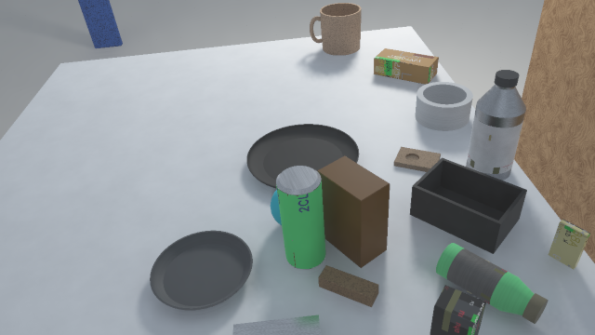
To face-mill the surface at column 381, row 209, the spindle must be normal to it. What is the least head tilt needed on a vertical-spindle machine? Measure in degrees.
90

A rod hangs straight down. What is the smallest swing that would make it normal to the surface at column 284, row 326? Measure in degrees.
0

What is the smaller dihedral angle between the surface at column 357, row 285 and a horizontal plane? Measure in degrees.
0

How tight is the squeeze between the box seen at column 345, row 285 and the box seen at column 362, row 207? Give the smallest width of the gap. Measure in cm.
2.7

